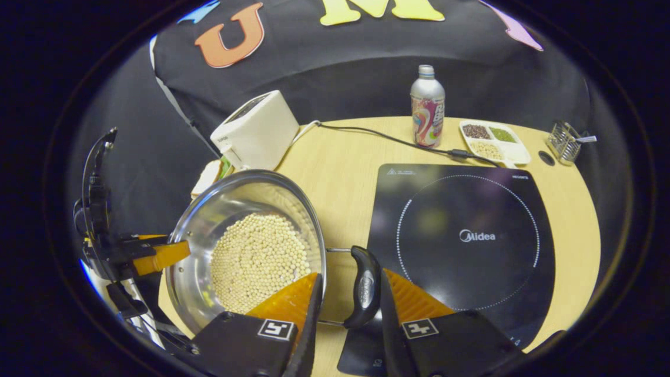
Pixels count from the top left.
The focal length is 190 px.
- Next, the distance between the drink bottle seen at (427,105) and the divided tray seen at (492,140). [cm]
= 19.3
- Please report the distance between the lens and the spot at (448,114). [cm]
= 47.2
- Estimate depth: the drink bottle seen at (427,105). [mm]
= 278
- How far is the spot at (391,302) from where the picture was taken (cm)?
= 9.1
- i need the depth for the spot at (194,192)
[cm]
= 46.9
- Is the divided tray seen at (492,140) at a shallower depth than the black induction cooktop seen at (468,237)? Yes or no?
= no
